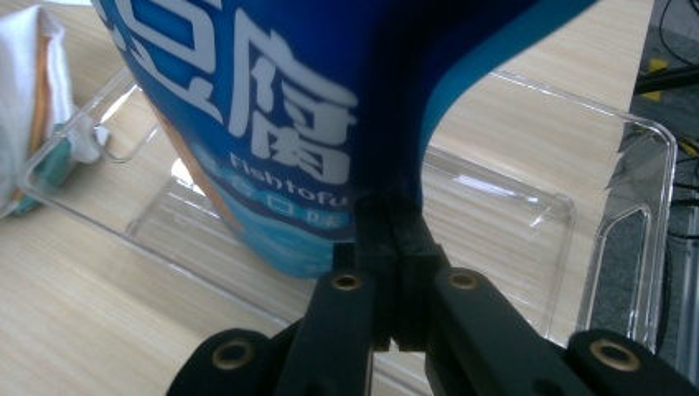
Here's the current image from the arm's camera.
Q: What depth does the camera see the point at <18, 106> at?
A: around 22.0 cm
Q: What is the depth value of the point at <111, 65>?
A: around 28.0 cm
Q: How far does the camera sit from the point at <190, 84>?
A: around 10.7 cm
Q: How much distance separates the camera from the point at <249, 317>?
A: around 20.5 cm
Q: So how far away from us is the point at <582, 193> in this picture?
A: around 24.0 cm
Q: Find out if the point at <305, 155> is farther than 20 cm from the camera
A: no
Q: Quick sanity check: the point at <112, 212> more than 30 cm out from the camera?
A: no
